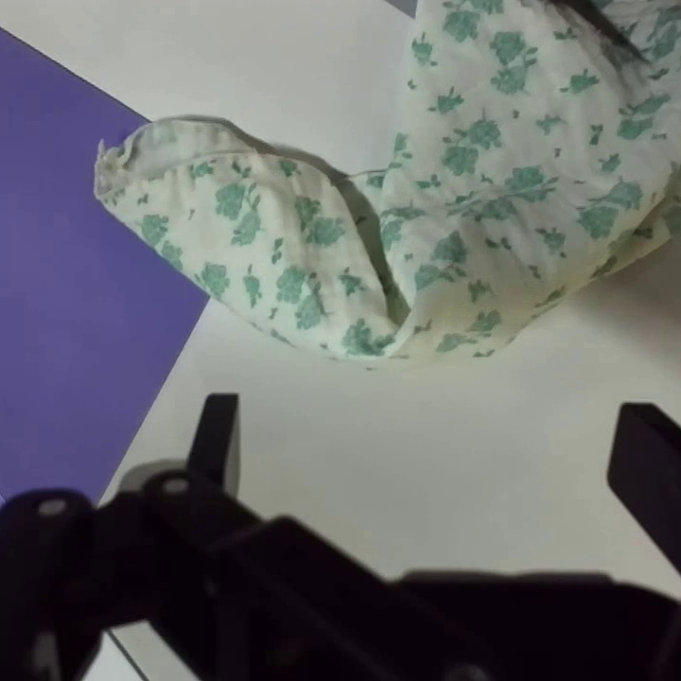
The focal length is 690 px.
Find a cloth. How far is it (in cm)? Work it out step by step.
Location: (575, 145)
Opposite edges: (405, 63), (523, 326)
Size in pixels = sqrt((523 - 405)**2 + (326 - 63)**2) = 288 px
Real size ~ 11.9 cm
Depth = focal length * real size / size in pixels = 690 * 11.9 / 288 = 28.5 cm
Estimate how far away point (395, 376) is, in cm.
33.9
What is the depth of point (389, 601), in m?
0.08
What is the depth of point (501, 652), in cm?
7.6
